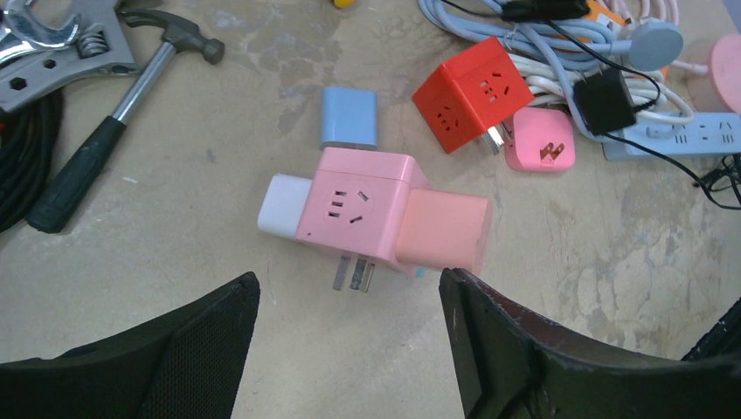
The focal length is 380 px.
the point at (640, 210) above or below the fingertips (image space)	above
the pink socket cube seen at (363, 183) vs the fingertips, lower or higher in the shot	higher
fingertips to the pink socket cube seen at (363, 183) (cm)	7
